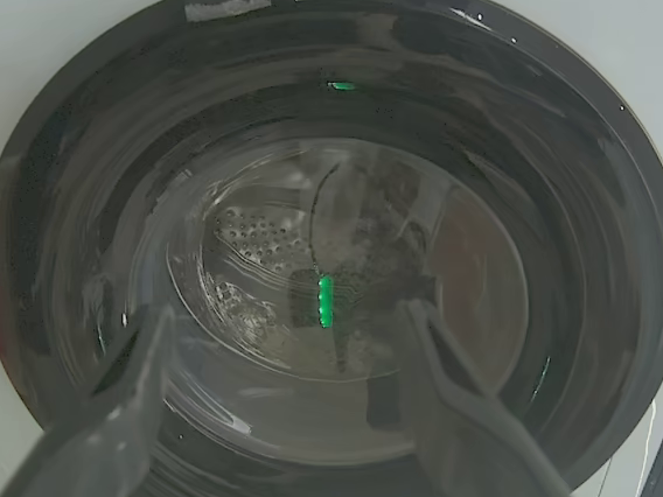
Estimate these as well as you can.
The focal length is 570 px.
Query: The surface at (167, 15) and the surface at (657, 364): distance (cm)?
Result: Approx. 39.7 centimeters
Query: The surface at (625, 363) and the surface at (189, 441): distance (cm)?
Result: Approx. 35.3 centimeters
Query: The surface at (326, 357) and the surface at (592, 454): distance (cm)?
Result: Approx. 22.7 centimeters
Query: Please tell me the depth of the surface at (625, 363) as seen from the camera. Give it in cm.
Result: Approx. 41.2 centimeters
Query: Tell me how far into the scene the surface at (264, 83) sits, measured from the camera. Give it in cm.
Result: Approx. 33.6 centimeters
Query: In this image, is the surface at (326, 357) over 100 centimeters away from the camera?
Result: No
